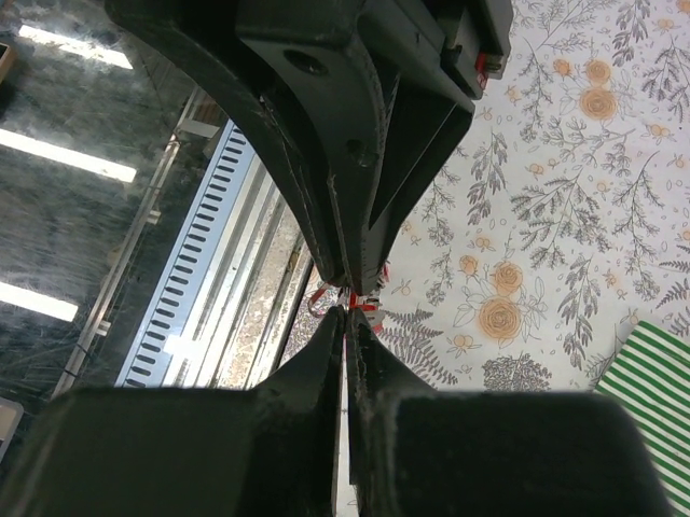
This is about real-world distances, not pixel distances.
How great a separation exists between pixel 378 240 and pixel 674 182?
1.401 feet

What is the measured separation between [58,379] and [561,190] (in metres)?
0.51

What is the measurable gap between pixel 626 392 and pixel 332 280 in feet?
1.09

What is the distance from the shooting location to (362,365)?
0.09 m

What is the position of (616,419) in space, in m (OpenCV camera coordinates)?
(0.021, 0.012, 0.033)

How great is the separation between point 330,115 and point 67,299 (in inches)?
15.88

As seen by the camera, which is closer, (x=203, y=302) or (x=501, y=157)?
(x=203, y=302)

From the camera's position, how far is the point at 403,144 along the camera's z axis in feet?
0.44

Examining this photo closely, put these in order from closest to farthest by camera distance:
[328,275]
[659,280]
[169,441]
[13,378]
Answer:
[169,441] → [328,275] → [13,378] → [659,280]

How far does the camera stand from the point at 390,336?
0.39 meters

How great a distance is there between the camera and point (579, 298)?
397 mm

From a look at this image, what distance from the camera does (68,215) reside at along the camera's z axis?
0.41m

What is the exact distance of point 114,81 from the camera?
0.45 metres

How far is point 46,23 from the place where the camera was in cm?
46.6

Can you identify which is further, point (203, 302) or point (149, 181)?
point (149, 181)

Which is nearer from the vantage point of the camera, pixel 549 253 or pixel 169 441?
pixel 169 441

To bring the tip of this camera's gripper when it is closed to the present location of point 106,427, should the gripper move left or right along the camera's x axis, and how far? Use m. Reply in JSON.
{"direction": "left", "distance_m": 0.018}

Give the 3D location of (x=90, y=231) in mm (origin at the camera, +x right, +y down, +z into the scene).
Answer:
(-253, -32, 409)

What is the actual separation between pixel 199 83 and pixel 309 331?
30.6cm

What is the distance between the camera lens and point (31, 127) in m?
0.44

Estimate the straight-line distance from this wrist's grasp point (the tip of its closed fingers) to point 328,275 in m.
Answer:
0.02

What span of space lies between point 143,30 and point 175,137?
1.270 feet

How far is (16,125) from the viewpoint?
0.44m

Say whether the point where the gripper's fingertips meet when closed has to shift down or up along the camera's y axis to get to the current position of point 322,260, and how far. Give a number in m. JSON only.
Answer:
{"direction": "up", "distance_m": 0.020}

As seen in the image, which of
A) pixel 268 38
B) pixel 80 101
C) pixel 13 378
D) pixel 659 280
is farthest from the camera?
pixel 80 101

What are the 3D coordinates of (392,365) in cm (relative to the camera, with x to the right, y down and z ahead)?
(1.0, 2.2, 9.2)

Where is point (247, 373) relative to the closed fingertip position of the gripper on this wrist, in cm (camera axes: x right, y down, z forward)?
(-9.1, 8.0, 23.0)
